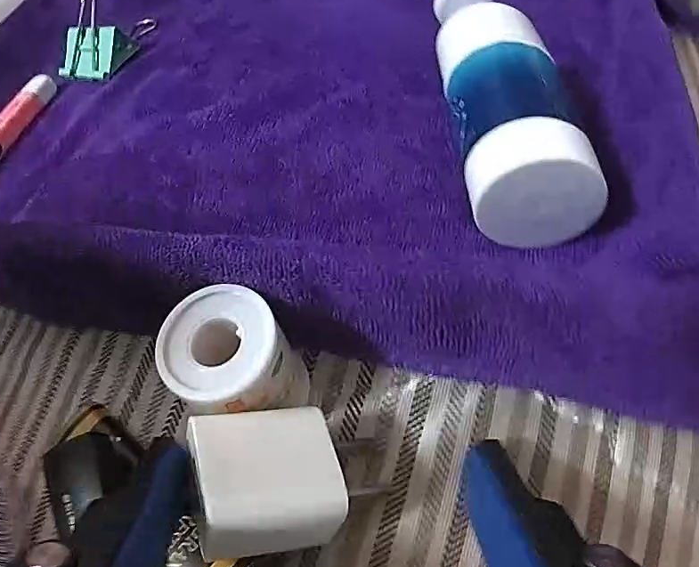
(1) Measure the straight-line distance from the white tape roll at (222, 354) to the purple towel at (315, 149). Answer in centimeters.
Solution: Approximately 8.8 centimeters.
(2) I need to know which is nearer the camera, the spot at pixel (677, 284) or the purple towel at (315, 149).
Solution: The closer one is the spot at pixel (677, 284).
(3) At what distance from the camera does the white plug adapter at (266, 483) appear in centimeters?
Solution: About 10.0 centimeters.
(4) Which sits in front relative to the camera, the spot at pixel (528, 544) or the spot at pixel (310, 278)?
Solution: That would be the spot at pixel (528, 544).
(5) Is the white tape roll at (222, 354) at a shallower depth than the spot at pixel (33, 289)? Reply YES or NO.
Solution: YES
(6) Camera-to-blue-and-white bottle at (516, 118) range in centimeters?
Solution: Close to 12.8 centimeters.
